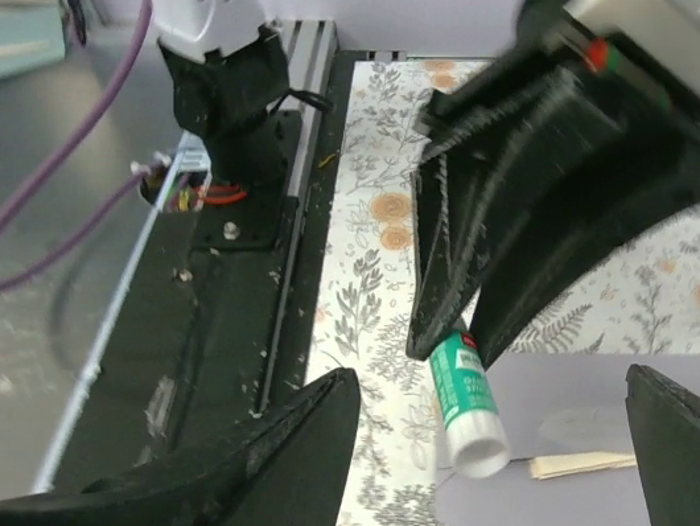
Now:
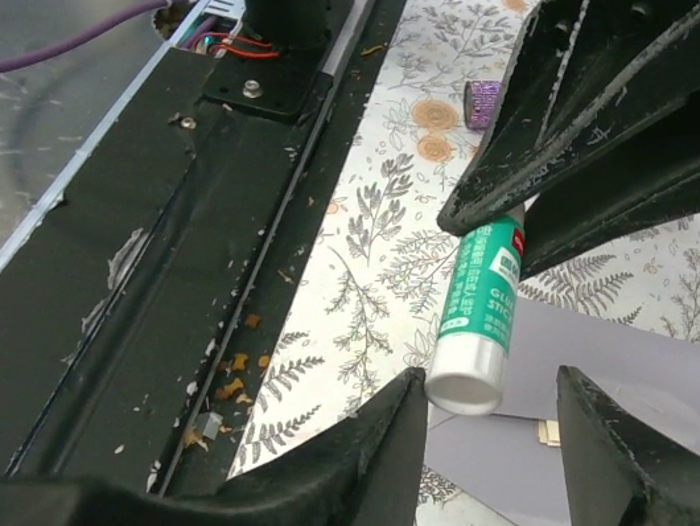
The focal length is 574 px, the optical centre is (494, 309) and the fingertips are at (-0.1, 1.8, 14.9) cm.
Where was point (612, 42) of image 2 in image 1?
[473, 181]
